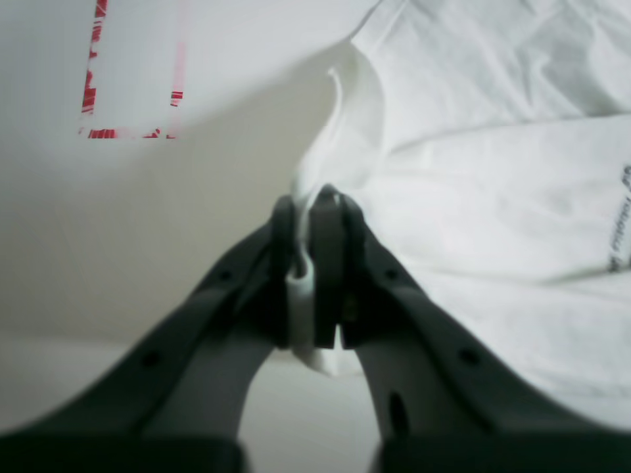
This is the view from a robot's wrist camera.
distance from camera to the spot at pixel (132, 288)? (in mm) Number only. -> 259
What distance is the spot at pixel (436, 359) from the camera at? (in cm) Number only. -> 6.2
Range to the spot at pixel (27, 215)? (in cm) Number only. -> 28.0
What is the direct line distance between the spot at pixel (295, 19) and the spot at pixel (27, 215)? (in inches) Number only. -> 11.0
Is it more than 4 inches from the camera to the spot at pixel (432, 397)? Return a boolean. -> False
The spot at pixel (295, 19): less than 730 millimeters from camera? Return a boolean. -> True
